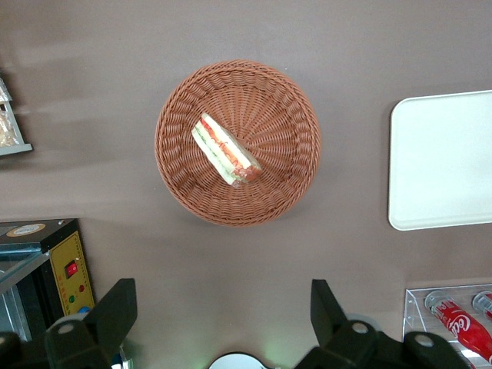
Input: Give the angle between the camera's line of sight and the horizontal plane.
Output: 76 degrees
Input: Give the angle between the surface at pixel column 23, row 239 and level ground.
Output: 87 degrees
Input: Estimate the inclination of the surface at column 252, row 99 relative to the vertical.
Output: 87 degrees
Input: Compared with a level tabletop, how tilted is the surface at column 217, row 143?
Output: 45 degrees
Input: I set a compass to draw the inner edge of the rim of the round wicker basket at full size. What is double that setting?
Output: 10.8 inches
